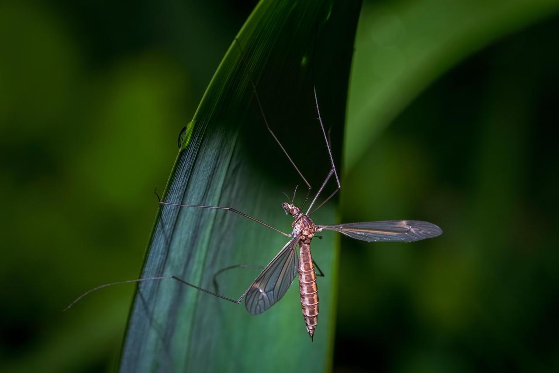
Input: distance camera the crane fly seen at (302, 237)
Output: About 6.6 cm.
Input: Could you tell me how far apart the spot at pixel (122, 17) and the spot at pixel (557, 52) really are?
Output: About 8.3 cm.
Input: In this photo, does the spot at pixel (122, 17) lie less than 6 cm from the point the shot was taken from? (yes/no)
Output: No.
